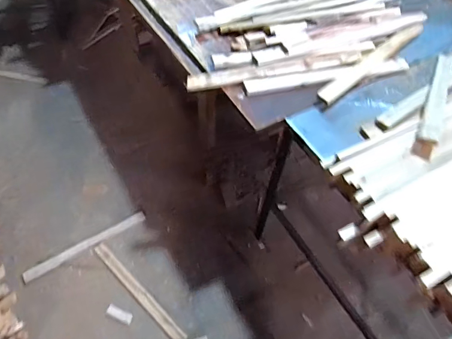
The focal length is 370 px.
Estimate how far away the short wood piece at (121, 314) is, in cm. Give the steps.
Edges: (106, 308), (132, 321)
Physical size ≈ 9.9 cm
Size in pixels = sqrt((132 - 106)^2 + (321 - 308)^2) = 29 px
Distance = focal length * physical size / size in pixels = 370 * 9.9 / 29 = 126.3 cm
